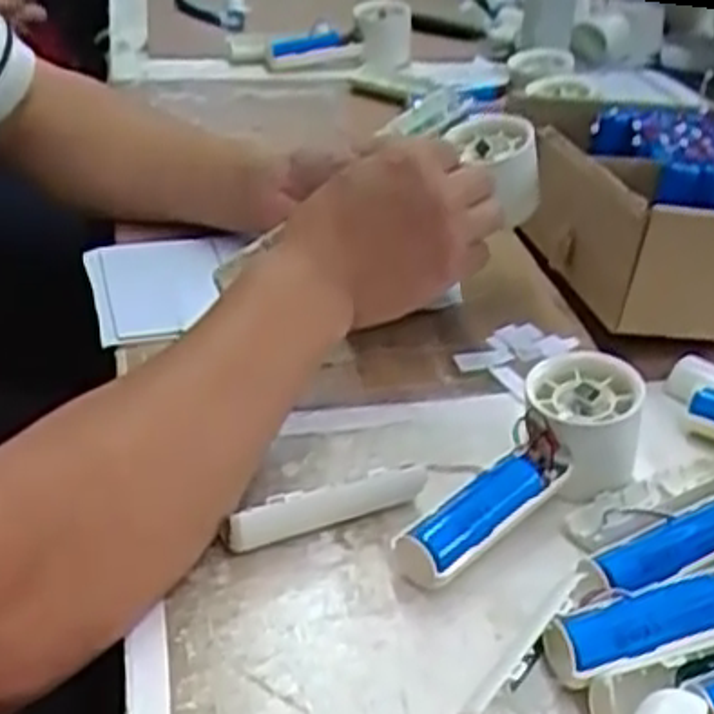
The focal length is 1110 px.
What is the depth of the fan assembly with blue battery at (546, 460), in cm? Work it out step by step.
Opposite edges: (619, 359), (429, 590)
True size ≈ 14.3 cm
Size in pixels = √((619 - 429)² + (590 - 359)²) = 299 px
Distance = focal length × true size / size in pixels = 1110 × 14.3 / 299 = 53.1 cm
